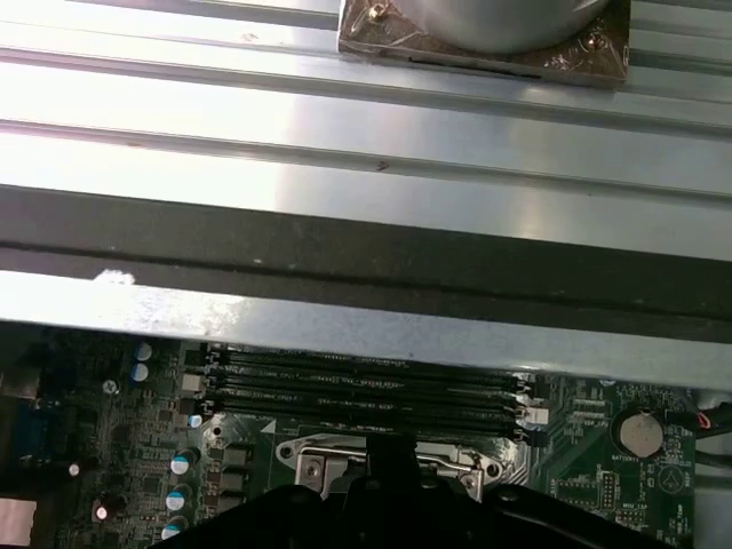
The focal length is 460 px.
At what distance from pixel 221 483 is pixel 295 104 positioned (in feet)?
0.629

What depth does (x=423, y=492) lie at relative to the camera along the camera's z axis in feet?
0.361

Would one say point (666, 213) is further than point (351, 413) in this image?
Yes

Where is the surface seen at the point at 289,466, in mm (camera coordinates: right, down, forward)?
(-33, 83, 202)

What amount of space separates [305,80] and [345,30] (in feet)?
0.110

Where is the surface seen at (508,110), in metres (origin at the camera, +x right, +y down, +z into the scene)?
(0.080, -0.094, 0.250)

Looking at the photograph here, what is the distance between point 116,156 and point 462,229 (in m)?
0.187

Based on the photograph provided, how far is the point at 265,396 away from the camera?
0.205 m

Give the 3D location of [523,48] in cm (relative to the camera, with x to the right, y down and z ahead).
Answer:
(8.5, -12.2, 23.8)

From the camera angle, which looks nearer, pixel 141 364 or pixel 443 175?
pixel 141 364

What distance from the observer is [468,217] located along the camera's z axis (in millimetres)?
241

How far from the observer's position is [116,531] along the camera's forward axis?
0.197 m

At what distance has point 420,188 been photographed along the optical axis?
0.243 m

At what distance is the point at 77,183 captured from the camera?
0.234 m

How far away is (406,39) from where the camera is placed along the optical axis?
0.241 meters

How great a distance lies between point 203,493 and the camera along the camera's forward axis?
20.0 cm

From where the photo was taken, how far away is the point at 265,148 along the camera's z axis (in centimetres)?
24.3

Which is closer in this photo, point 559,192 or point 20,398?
point 20,398

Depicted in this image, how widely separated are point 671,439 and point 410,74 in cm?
22.6

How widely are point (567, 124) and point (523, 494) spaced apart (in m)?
0.211

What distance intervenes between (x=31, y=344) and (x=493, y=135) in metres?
0.239
